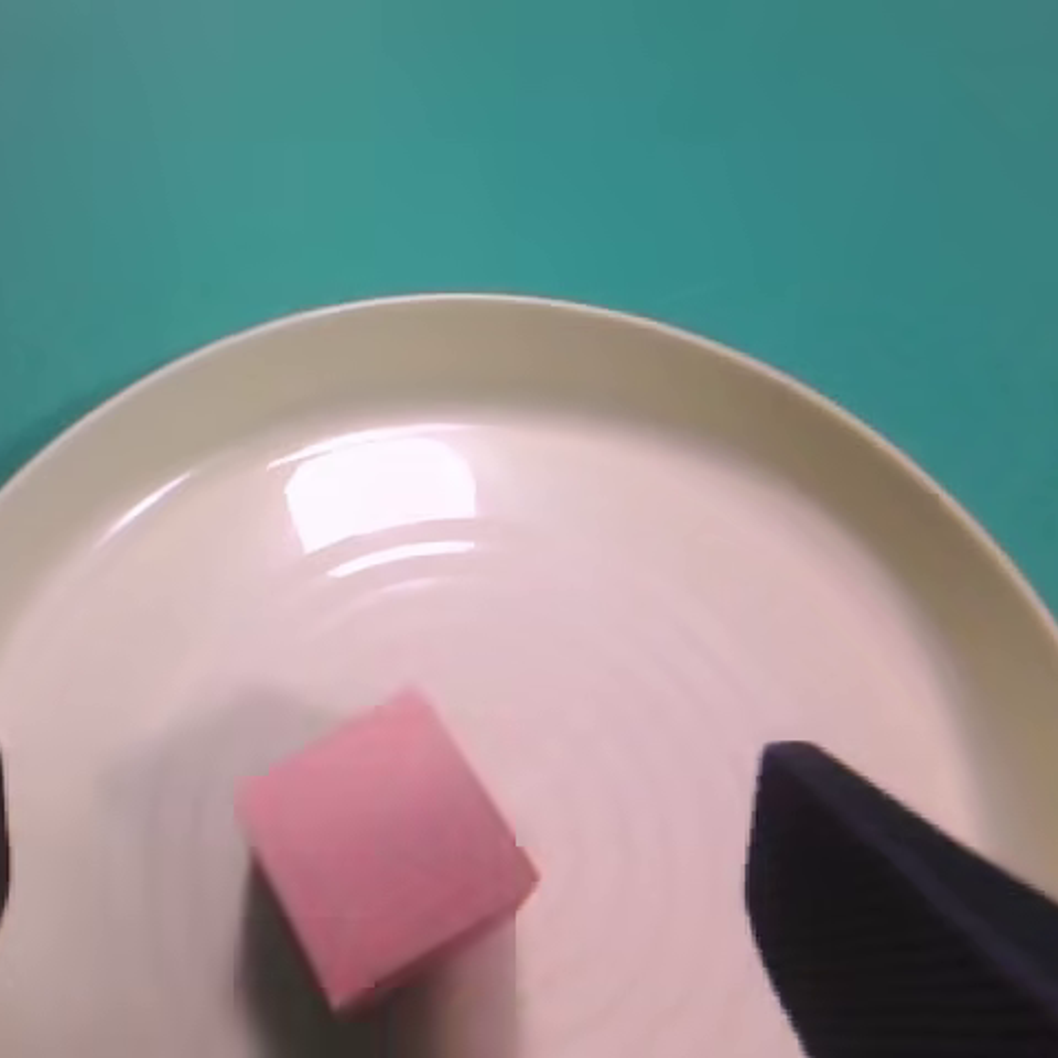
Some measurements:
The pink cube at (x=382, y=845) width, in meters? 0.030 m
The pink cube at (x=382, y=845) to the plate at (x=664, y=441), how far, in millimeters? 101 mm
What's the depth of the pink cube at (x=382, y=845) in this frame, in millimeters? 139 mm
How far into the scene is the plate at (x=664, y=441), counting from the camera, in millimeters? 205 mm
